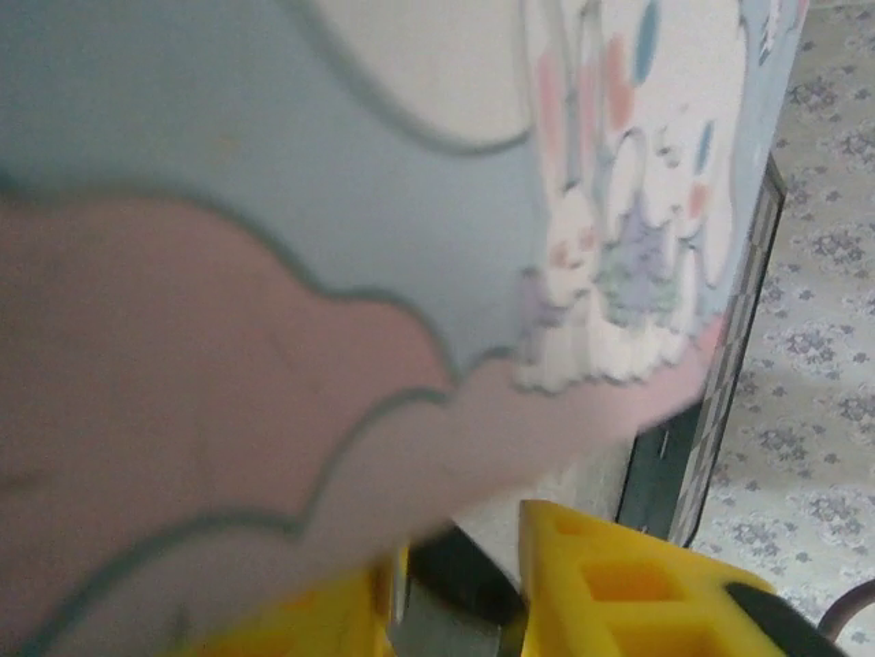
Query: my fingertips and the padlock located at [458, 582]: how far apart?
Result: It measures 0.012 metres.
